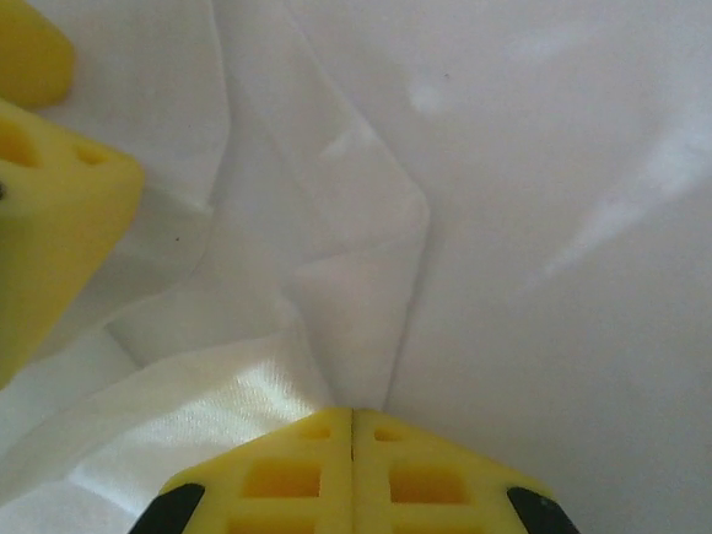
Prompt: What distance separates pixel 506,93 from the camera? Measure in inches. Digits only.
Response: 3.8

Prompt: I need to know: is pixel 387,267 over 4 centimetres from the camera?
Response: Yes.

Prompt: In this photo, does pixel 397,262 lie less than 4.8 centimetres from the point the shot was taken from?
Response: No.

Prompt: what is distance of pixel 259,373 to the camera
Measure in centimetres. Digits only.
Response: 10.0

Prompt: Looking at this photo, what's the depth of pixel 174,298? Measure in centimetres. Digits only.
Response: 11.2

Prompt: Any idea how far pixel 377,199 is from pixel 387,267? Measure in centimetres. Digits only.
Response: 1.4

